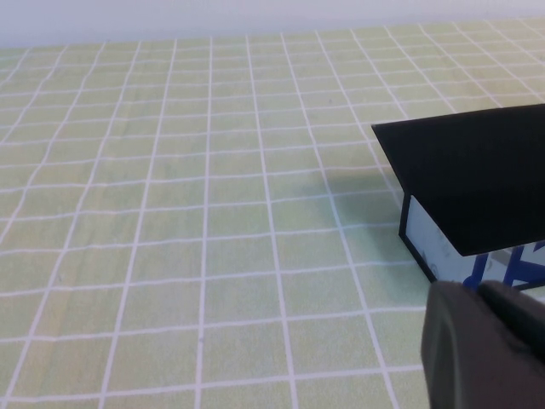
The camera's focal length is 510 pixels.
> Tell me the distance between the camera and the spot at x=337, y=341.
283 millimeters
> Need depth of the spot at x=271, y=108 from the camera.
532 millimeters
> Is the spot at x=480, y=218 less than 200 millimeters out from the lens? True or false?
false
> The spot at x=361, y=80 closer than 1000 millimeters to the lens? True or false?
true
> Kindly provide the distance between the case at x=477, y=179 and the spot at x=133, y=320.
228 millimeters
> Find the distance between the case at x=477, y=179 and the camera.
326 millimeters
